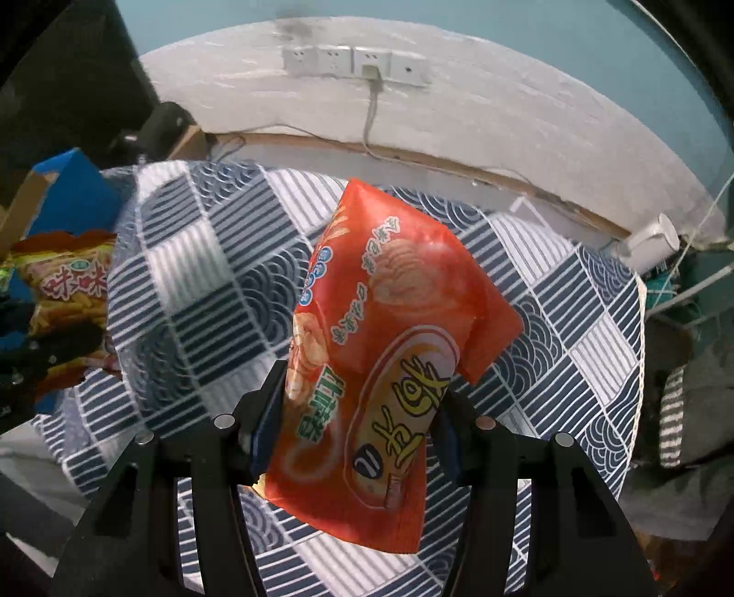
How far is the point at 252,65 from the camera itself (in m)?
0.503

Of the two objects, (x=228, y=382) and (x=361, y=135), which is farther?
(x=361, y=135)

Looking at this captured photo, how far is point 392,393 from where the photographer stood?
0.089 m

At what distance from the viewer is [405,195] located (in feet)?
0.757

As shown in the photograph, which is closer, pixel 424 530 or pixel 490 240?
pixel 424 530

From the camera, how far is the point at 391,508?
85mm

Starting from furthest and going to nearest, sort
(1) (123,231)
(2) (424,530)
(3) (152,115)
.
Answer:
(3) (152,115), (1) (123,231), (2) (424,530)

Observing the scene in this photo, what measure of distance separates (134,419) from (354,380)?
0.765 ft

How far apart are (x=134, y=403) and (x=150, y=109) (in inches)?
36.39

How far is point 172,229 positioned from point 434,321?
263mm

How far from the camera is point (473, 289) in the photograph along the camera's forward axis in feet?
0.306

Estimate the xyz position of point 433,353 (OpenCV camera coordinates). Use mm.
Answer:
(26, 18, 89)

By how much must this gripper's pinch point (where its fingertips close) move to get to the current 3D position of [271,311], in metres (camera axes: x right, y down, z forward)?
(-0.068, -0.025, 0.093)

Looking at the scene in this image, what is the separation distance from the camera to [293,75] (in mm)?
532

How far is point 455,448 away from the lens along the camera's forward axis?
0.227 feet

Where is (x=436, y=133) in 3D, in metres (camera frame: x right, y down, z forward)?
(0.208, -0.419, 0.621)

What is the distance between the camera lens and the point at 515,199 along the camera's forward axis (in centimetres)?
69.0

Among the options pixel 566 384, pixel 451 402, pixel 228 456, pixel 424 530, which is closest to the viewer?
pixel 228 456

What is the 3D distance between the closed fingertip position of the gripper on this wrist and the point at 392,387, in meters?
0.042

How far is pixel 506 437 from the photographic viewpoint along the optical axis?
0.065 metres

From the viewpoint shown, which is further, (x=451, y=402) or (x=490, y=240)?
(x=490, y=240)

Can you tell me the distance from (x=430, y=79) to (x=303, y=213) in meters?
0.519

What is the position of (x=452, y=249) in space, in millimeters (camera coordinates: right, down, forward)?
(35, -17, 96)

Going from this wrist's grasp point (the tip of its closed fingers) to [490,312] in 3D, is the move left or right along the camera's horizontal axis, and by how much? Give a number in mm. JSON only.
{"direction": "right", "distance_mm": 49}

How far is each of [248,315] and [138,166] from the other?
283mm

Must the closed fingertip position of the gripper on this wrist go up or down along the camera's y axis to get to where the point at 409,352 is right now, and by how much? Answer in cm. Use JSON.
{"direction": "up", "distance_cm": 1.9}

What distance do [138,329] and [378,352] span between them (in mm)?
235
